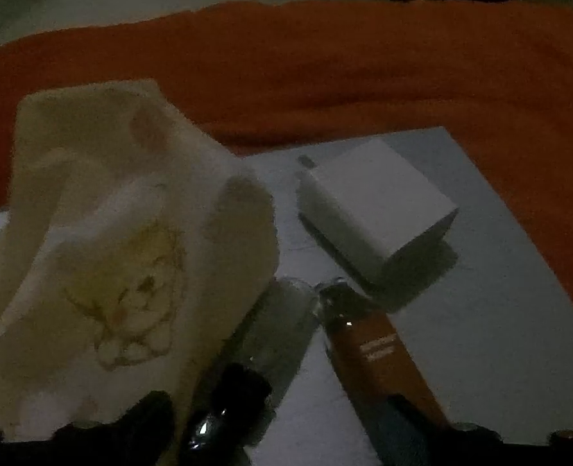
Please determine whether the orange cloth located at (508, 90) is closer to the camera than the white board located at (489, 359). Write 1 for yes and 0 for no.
0

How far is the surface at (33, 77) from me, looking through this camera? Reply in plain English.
353 mm, roughly.

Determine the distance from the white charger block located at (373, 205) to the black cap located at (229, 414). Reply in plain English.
Estimated: 114 mm.

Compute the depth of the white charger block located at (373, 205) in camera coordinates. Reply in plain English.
Roughly 219 mm from the viewpoint.

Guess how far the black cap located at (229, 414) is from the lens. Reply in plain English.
Estimated at 158 mm.

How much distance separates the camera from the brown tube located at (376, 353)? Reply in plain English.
173 mm or so.

